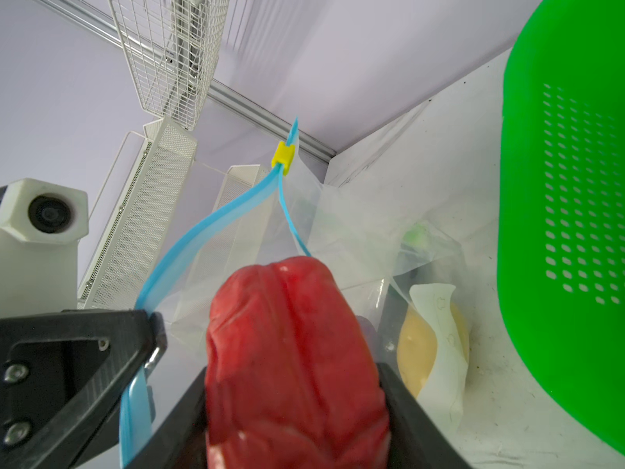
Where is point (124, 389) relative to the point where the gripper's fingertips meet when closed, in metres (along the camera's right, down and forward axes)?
(-0.064, 0.007, 0.001)

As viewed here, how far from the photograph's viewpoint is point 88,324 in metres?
0.100

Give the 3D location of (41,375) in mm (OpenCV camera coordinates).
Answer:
(-118, 58, 108)

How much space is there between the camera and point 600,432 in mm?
114

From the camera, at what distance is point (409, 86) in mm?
451

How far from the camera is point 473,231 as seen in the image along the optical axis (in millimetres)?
290

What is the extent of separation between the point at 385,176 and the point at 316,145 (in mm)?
295

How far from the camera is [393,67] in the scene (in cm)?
42.6

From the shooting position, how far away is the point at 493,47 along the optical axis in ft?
1.167

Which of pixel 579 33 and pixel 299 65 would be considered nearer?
pixel 579 33

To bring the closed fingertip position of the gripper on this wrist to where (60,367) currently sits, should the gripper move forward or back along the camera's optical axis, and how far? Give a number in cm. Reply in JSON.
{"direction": "forward", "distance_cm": 1.9}

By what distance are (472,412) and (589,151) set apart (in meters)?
0.206

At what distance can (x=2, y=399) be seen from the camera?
0.320ft

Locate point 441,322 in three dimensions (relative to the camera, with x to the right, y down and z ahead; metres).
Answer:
(0.108, 0.069, 0.233)

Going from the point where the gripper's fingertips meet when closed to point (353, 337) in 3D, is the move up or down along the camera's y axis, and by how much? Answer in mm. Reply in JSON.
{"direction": "up", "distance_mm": 20}

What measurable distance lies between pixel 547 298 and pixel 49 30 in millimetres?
811

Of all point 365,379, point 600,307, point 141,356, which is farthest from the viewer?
point 600,307

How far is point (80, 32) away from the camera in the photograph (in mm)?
485

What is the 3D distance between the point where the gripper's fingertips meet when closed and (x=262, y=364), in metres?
0.031

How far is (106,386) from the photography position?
0.092 meters

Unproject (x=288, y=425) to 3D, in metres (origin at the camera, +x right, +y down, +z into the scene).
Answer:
(-0.006, 0.043, 0.065)

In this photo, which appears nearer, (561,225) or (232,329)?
(232,329)

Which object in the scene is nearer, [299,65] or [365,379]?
[365,379]

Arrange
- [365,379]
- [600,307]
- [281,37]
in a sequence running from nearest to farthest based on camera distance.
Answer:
[365,379]
[600,307]
[281,37]

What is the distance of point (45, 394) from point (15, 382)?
0.012m

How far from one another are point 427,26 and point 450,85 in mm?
82

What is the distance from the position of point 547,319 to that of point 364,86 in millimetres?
447
